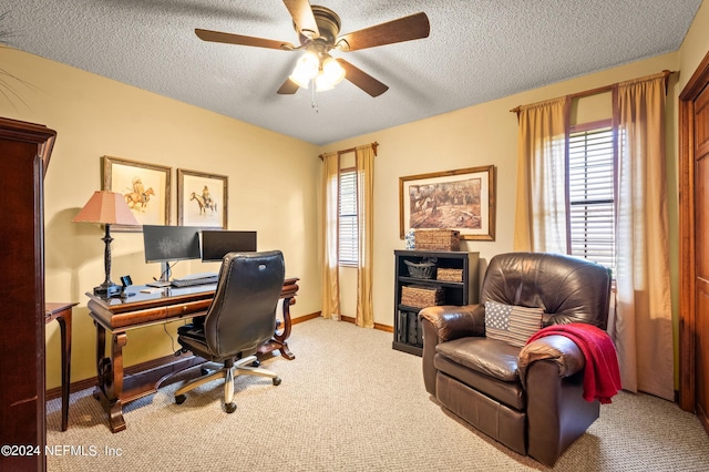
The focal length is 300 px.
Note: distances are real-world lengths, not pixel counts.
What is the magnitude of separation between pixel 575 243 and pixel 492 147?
1208 mm

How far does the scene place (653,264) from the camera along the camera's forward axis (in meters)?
2.33

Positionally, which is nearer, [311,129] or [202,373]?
[202,373]

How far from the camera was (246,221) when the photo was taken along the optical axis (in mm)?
3746

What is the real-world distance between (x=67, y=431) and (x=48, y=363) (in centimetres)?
72

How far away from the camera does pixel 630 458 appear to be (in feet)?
5.62

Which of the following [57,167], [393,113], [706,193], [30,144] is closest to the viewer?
[30,144]

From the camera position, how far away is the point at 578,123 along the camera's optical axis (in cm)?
267

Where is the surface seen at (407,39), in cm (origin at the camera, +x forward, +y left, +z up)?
(167, -29, 108)

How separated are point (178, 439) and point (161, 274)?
161 centimetres

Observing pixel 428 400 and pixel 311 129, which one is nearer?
pixel 428 400

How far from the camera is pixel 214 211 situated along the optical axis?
3.40 meters

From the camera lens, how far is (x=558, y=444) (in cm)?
160

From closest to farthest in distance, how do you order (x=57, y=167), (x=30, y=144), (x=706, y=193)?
(x=30, y=144) → (x=706, y=193) → (x=57, y=167)

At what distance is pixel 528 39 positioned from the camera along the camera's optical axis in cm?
213

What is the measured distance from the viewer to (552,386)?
1.58 metres

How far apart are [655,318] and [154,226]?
13.5ft

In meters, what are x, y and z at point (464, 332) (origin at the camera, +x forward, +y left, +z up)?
(2.33, -0.85, -0.75)

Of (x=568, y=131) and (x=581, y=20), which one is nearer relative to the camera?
(x=581, y=20)

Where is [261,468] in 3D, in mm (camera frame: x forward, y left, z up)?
(1651, 505, -1266)

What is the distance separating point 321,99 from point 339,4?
127 cm

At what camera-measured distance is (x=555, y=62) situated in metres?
2.44

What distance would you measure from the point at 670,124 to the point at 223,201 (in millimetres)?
4127
